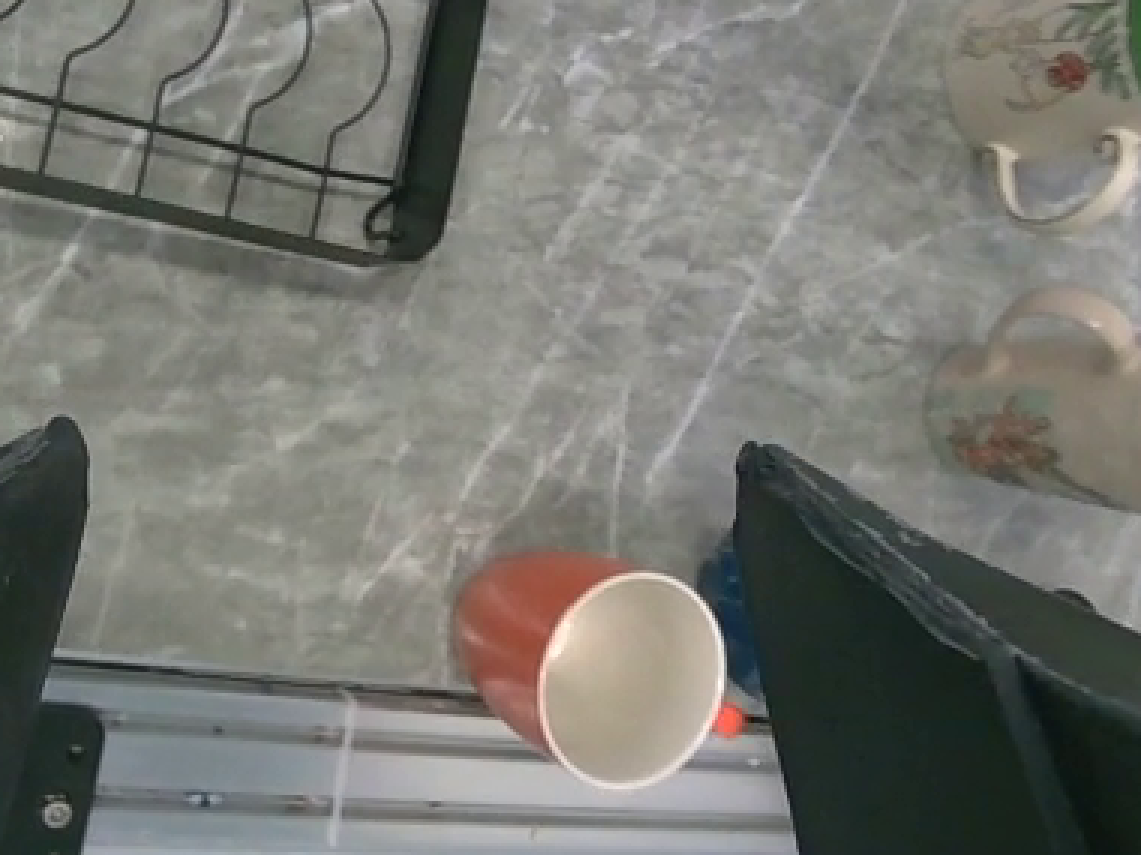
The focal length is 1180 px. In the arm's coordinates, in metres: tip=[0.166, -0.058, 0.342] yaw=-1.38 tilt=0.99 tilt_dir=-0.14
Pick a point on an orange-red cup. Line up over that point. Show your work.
Orange-red cup: pixel (596, 655)
Where the gripper would land: (49, 384)
Gap right in the picture: about 0.219 m
Gap up in the picture: about -0.114 m
Picture right, in the arm's axes = (cos(yaw), sin(yaw)) = (cos(-1.38), sin(-1.38)) = (0.190, -0.982)
Picture up, in the arm's axes = (-sin(yaw), cos(yaw)) = (0.982, 0.190)
Move = gap right * picture right + gap up * picture up = 0.219 * (0.190, -0.982) + (-0.114) * (0.982, 0.190) = (-0.070, -0.237) m
Target = tip + move = (0.166, -0.058) + (-0.070, -0.237) = (0.096, -0.295) m
Distance to move = sqrt((-0.070)^2 + (-0.237)^2) = 0.247 m
Lined up before moving (within 0.02 m)? 0.247 >= 0.02, so no
